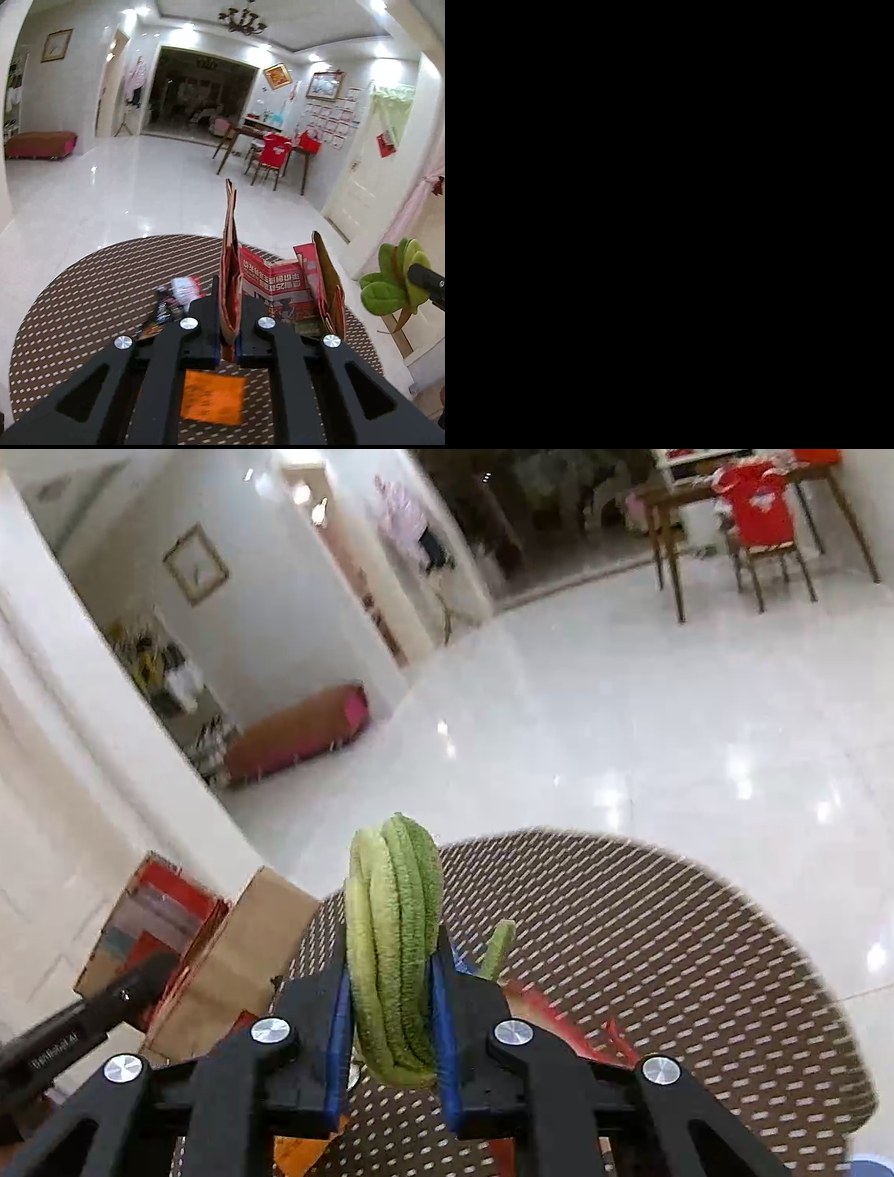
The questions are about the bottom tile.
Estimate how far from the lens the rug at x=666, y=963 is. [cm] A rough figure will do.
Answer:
roughly 27 centimetres
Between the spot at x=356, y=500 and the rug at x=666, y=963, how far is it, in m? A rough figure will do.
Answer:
roughly 4.73 metres
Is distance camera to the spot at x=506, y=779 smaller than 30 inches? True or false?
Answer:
false
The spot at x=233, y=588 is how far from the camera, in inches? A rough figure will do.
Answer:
roughly 124 inches
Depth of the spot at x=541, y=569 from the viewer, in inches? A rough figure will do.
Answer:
roughly 189 inches
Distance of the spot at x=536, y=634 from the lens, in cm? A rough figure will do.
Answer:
roughly 351 centimetres
